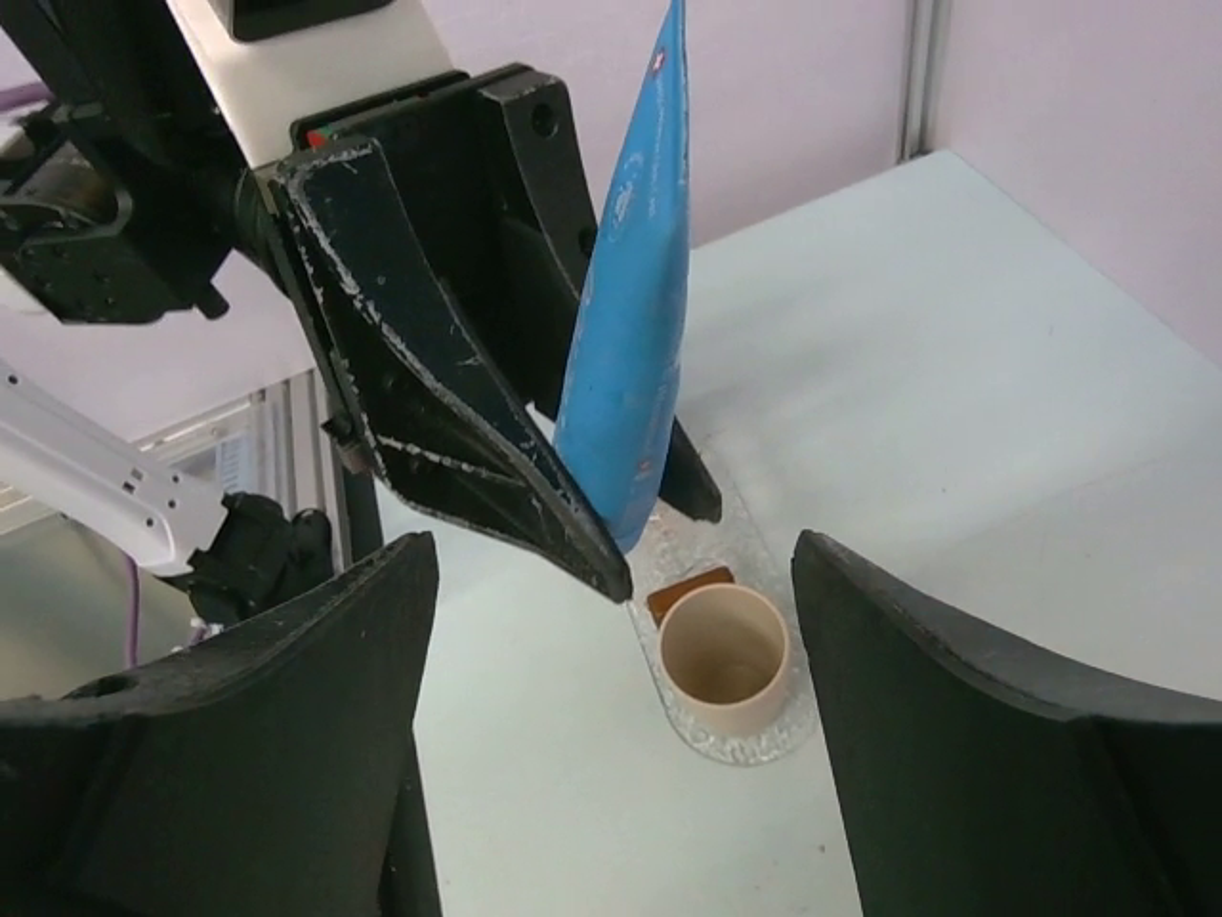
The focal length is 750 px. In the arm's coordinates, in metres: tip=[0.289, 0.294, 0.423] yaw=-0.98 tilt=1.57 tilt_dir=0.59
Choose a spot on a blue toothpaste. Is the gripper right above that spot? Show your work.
Blue toothpaste: pixel (621, 381)
Going straight down, the gripper lands at: (748, 894)
Gap right in the picture ≈ 0.007 m, ignoring height (the point only appears left of the landing spot because of the viewpoint)
Gap up in the picture ≈ 0.018 m
Picture right, in the arm's axes = (cos(yaw), sin(yaw)) = (cos(-0.98), sin(-0.98)) = (0.557, -0.830)
Picture up, in the arm's axes = (-sin(yaw), cos(yaw)) = (0.830, 0.557)
Move = gap right × picture right + gap up × picture up = 0.007 × (0.557, -0.830) + 0.018 × (0.830, 0.557) = (0.019, 0.004) m
New position = tip + move = (0.289, 0.294) + (0.019, 0.004) = (0.308, 0.298) m
Length of the move = √(0.019² + 0.004²) = 0.019 m
Lined up (within 0.02 m)? 0.019 < 0.02, so yes
